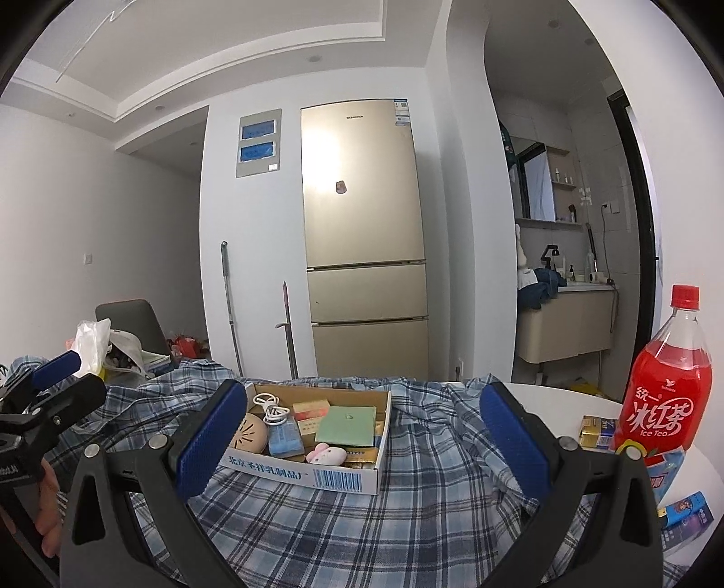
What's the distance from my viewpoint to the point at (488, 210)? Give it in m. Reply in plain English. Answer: Roughly 1.21 m.
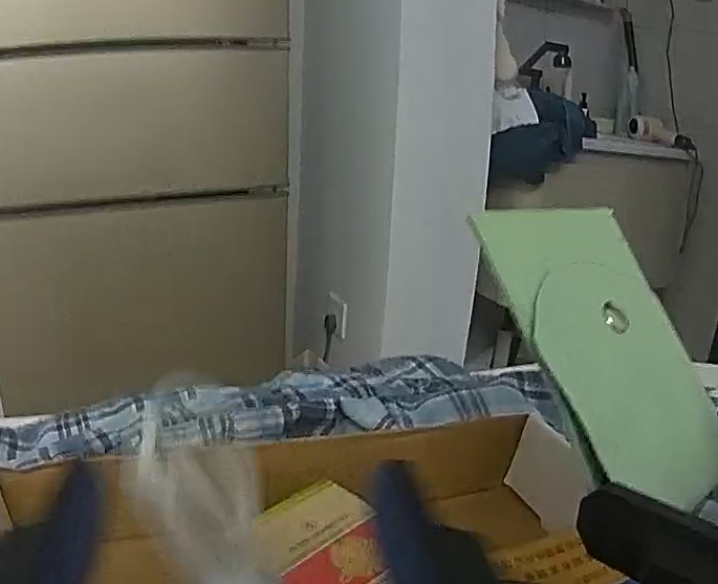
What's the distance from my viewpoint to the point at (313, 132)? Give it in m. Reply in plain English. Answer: Roughly 1.56 m.
